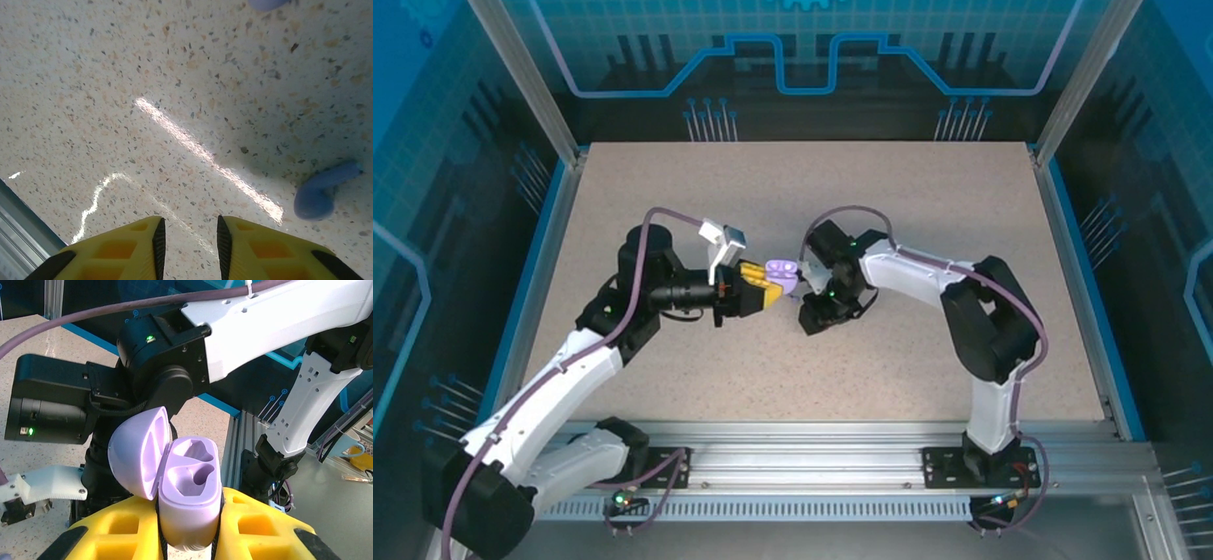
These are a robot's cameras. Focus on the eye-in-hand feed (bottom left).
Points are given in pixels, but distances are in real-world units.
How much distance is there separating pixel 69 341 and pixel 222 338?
2.137ft

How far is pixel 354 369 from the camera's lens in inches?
11.25

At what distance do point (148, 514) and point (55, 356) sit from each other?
2.154 ft

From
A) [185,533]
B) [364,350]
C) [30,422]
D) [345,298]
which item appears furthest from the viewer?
[364,350]

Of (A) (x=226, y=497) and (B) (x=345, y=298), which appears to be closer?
(A) (x=226, y=497)

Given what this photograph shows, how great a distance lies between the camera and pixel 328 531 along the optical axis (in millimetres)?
522

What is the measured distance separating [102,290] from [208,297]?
2.148 ft

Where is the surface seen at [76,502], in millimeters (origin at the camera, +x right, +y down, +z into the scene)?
(-112, 84, 228)

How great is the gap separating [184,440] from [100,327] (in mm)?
808

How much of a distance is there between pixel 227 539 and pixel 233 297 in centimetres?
19.4

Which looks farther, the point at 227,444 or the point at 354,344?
the point at 227,444

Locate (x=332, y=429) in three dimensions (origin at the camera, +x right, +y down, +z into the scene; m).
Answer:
(0.467, 0.030, 0.719)

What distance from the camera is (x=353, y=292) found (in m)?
0.203

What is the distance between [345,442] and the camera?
748mm

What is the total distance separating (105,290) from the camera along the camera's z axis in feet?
2.307

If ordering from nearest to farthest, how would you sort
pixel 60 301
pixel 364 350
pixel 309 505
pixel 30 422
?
pixel 30 422, pixel 364 350, pixel 309 505, pixel 60 301

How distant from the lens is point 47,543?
0.297 metres

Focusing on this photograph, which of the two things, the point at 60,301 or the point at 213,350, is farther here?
the point at 60,301

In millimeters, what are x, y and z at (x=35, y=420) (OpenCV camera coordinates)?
(-112, 1, 166)

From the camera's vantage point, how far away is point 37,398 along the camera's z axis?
16.4cm

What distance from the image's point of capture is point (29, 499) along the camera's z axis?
0.203m

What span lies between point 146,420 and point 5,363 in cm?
59.7

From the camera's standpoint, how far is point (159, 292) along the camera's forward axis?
2.188ft
